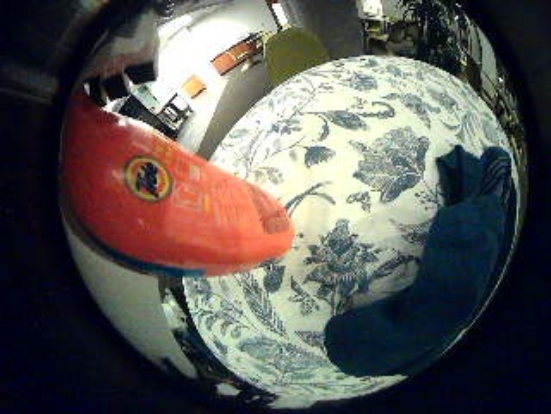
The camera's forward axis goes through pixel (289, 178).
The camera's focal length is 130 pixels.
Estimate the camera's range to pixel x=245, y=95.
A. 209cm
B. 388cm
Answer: A.
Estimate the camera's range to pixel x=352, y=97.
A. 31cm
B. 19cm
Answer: B.
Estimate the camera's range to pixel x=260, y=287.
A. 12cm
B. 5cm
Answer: A.
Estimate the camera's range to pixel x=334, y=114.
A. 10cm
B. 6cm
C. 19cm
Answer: C.
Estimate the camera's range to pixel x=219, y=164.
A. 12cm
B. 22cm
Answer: B.
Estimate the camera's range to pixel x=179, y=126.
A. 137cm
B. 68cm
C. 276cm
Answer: C.
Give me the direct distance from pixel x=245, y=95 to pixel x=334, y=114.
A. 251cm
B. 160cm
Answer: A.
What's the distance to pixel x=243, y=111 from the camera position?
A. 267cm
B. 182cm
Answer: B.
